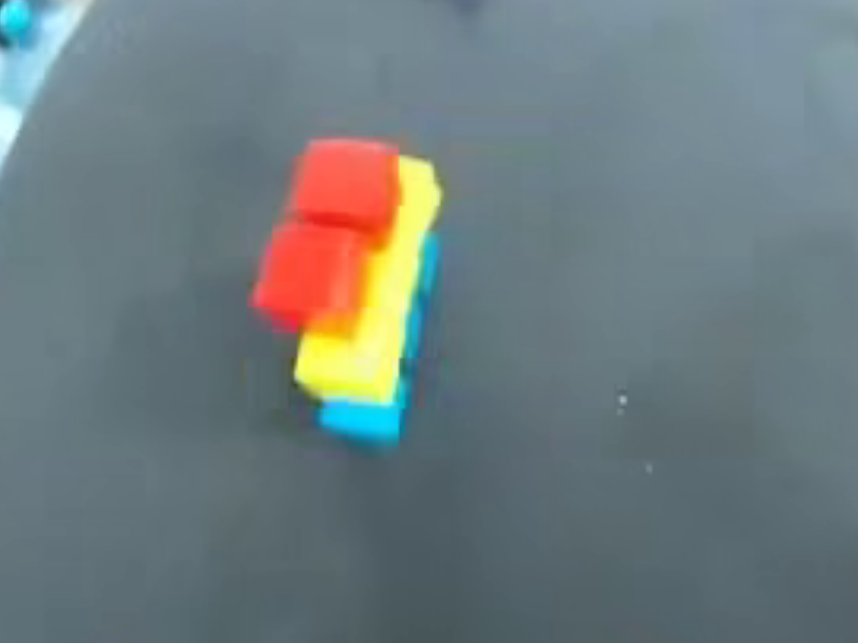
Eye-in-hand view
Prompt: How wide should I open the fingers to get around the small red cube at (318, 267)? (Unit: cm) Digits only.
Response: 3.5

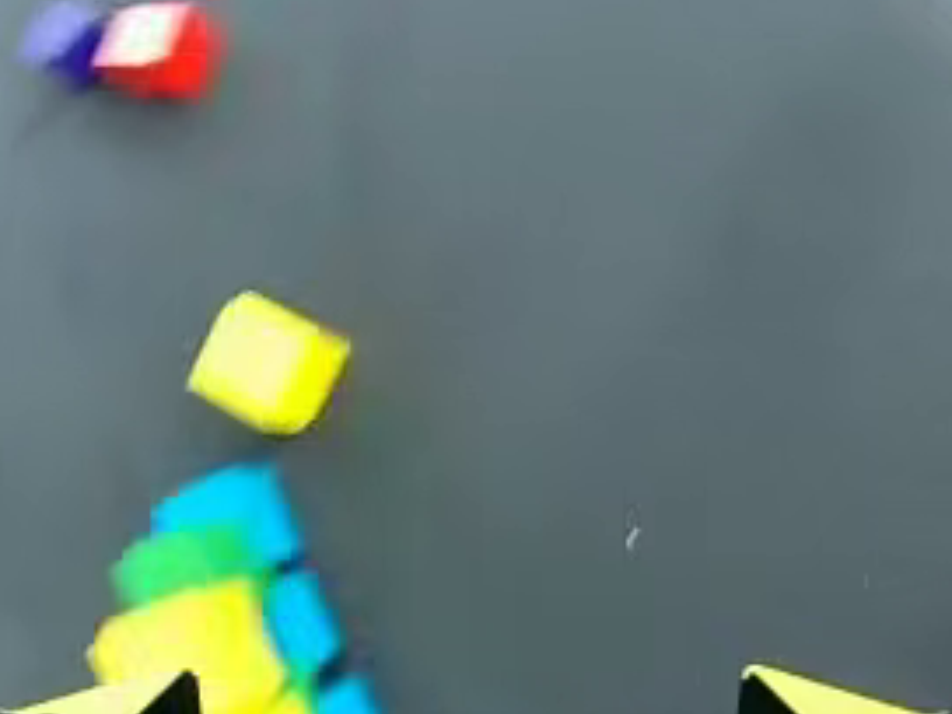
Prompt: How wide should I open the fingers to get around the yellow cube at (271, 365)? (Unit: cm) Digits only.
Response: 4.3

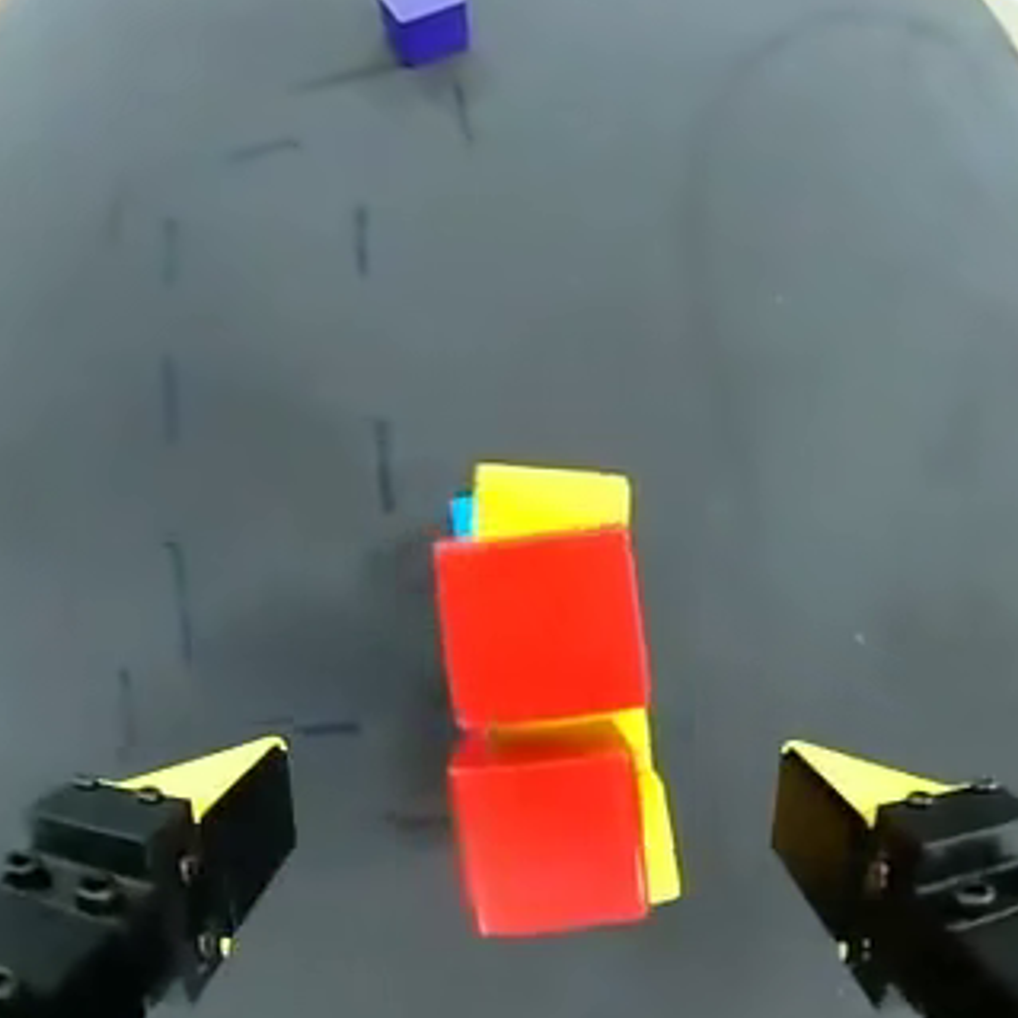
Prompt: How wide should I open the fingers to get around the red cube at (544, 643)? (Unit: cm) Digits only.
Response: 3.1

